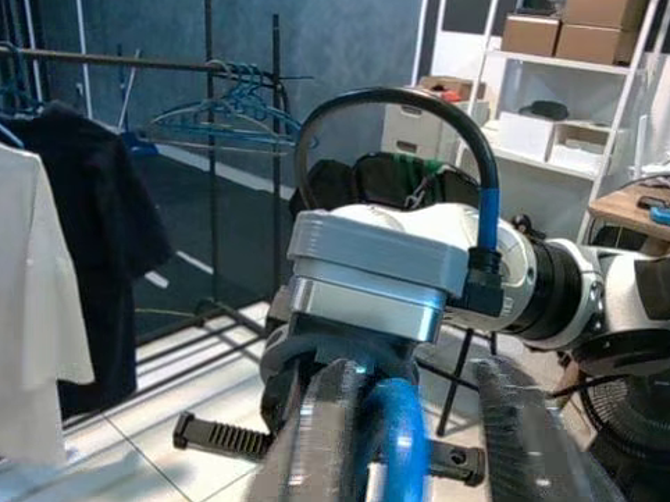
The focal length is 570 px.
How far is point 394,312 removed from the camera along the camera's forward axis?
0.532 feet

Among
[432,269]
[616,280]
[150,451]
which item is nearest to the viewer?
[432,269]

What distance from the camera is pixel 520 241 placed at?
1.102 ft

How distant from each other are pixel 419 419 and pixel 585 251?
12.55 inches

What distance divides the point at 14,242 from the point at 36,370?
25.8 cm

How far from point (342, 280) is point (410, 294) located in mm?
20

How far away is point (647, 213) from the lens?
4.519 feet

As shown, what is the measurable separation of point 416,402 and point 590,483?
0.04 m

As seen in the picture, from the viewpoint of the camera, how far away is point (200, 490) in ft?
4.07

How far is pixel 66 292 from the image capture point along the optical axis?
106.7 centimetres

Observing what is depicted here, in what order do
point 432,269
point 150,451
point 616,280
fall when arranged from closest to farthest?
point 432,269 < point 616,280 < point 150,451

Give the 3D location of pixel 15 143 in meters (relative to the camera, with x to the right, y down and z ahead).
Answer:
(-0.530, -0.177, 0.977)

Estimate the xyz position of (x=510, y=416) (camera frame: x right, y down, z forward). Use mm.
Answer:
(27, 25, 84)

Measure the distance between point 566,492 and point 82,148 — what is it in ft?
3.36

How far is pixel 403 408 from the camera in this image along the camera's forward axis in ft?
0.34

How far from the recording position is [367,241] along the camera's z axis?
0.16 m

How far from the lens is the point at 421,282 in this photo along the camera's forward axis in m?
0.16

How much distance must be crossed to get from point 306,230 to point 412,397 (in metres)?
0.07

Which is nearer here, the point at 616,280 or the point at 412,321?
the point at 412,321

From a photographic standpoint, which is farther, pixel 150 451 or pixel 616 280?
pixel 150 451

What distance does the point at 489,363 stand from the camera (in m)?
0.11

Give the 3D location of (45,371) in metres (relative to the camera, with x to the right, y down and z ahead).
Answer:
(-0.562, 0.236, 1.121)
